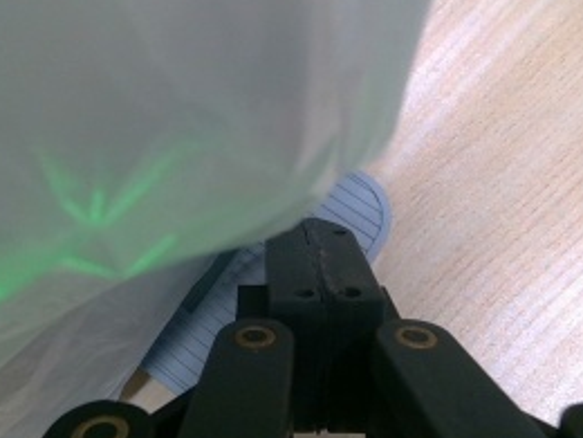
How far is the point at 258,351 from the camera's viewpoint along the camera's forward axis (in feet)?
0.214

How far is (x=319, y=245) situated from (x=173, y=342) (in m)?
0.040

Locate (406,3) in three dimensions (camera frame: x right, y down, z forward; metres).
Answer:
(0.033, -0.061, 0.142)

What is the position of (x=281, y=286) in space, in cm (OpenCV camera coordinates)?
(-0.2, 1.1, 8.0)

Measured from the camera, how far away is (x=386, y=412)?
0.071 m

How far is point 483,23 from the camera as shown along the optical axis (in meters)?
0.145

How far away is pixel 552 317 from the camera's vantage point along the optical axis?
0.112m

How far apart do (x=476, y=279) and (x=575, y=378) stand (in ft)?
0.094

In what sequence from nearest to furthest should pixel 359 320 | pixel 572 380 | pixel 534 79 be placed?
1. pixel 359 320
2. pixel 572 380
3. pixel 534 79

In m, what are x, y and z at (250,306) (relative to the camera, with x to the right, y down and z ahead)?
(-0.007, 0.015, 0.084)

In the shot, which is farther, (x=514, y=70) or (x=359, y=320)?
(x=514, y=70)

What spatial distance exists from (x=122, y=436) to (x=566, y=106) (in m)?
0.131

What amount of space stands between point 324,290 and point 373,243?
0.048m

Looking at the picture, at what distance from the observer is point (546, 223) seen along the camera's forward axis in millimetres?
120

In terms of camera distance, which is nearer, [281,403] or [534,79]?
[281,403]

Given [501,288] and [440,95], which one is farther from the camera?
[440,95]

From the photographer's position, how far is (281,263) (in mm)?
88

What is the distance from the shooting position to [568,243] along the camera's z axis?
11.8 cm

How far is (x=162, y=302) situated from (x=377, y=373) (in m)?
0.057

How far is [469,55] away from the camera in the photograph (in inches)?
5.56

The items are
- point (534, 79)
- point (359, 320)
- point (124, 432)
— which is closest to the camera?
point (124, 432)

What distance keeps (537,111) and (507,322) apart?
0.188ft

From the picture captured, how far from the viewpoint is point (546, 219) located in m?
0.121
